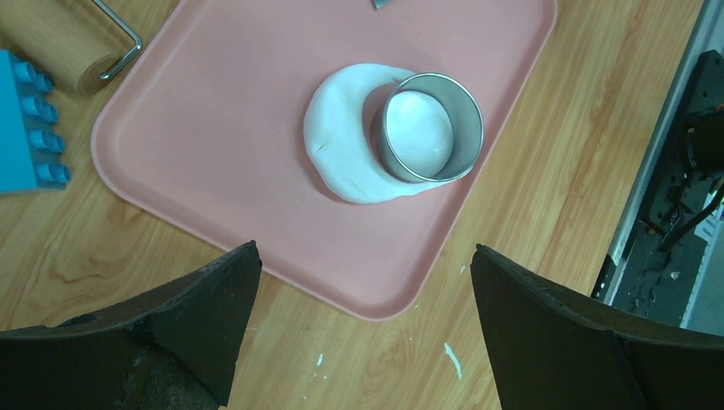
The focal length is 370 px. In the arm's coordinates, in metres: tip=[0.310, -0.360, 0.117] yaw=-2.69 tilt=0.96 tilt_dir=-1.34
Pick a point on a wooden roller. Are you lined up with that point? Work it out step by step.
Wooden roller: at (41, 26)
Where the gripper would land if lowered vertically: (319, 239)
Error right in the image: about -0.141 m
Error up in the image: about 0.103 m
Image right, in the arm's axes = (cos(yaw), sin(yaw)) = (cos(-2.69), sin(-2.69)) = (-0.900, -0.436)
Image up, in the arm's axes = (-sin(yaw), cos(yaw)) = (0.436, -0.900)
Move = error right * image right + error up * image up = -0.141 * (-0.900, -0.436) + 0.103 * (0.436, -0.900) = (0.172, -0.031) m
Target = tip + move = (0.310, -0.360) + (0.172, -0.031) = (0.482, -0.391) m
Distance to move = sqrt(0.172^2 + (-0.031)^2) = 0.175 m
Lined up (within 0.02 m)? 0.175 >= 0.02, so no
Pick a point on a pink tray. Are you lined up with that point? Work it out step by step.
Pink tray: at (200, 155)
Where the gripper would land if lowered vertically: (319, 239)
Error right in the image: about -0.074 m
Error up in the image: about 0.051 m
Image right, in the arm's axes = (cos(yaw), sin(yaw)) = (cos(-2.69), sin(-2.69)) = (-0.900, -0.436)
Image up, in the arm's axes = (-sin(yaw), cos(yaw)) = (0.436, -0.900)
Move = error right * image right + error up * image up = -0.074 * (-0.900, -0.436) + 0.051 * (0.436, -0.900) = (0.089, -0.014) m
Target = tip + move = (0.310, -0.360) + (0.089, -0.014) = (0.399, -0.374) m
Distance to move = sqrt(0.089^2 + (-0.014)^2) = 0.090 m
Lined up (within 0.02 m)? 0.090 >= 0.02, so no
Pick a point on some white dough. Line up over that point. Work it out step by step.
White dough: at (355, 177)
Where the gripper would land if lowered vertically: (319, 239)
Error right in the image: about 0.020 m
Error up in the image: about 0.040 m
Image right, in the arm's axes = (cos(yaw), sin(yaw)) = (cos(-2.69), sin(-2.69)) = (-0.900, -0.436)
Image up, in the arm's axes = (-sin(yaw), cos(yaw)) = (0.436, -0.900)
Move = error right * image right + error up * image up = 0.020 * (-0.900, -0.436) + 0.040 * (0.436, -0.900) = (-0.001, -0.045) m
Target = tip + move = (0.310, -0.360) + (-0.001, -0.045) = (0.309, -0.405) m
Distance to move = sqrt((-0.001)^2 + (-0.045)^2) = 0.045 m
Already lined up (within 0.02 m)? 0.045 >= 0.02, so no
